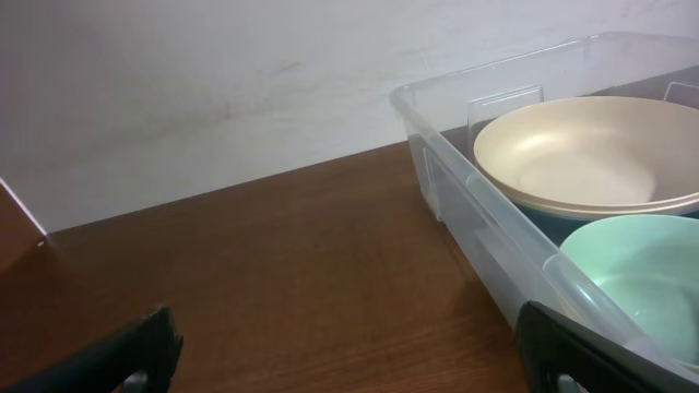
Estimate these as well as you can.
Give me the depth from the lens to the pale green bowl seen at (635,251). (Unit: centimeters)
25.1 centimetres
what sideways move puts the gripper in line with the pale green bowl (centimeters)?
20.4 centimetres to the right
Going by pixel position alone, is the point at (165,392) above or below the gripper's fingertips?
below
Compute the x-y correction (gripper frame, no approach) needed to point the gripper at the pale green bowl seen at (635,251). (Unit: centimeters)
20.4 centimetres to the right / 7.3 centimetres down
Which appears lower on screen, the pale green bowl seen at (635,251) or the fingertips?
the fingertips
